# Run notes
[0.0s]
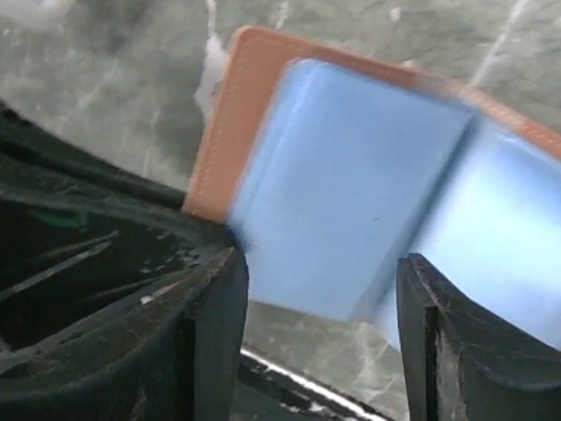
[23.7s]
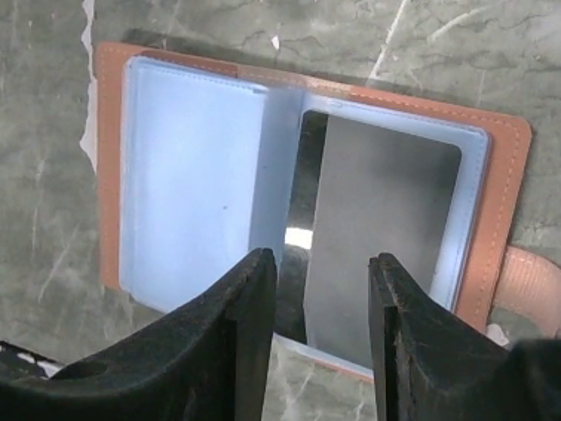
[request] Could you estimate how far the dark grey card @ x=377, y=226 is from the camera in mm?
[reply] about 199 mm
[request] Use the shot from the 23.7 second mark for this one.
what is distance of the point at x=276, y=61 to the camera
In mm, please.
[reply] about 204 mm
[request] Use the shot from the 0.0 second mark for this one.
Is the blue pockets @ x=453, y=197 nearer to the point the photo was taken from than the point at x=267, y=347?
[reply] yep
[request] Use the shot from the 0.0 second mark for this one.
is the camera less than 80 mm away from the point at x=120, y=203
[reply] nope
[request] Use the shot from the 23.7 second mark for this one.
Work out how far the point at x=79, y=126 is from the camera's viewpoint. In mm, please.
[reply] about 255 mm
